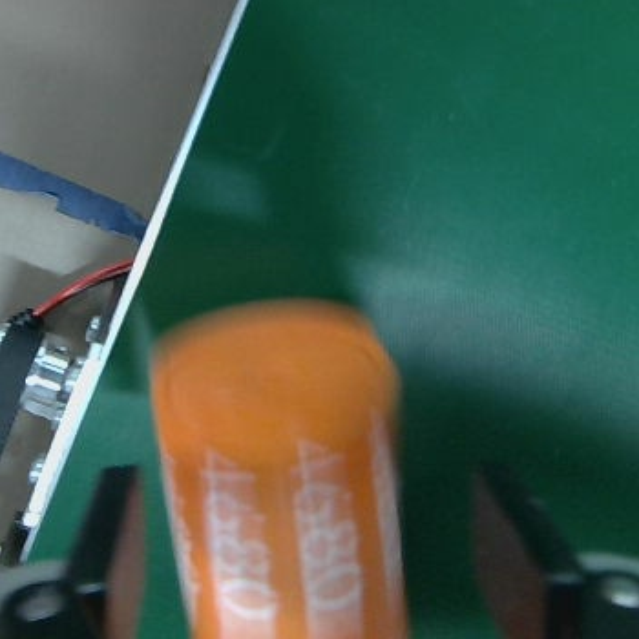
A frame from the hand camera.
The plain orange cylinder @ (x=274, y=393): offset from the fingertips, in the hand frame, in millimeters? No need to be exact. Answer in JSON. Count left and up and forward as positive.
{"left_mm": 5, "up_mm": 18, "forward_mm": 13}
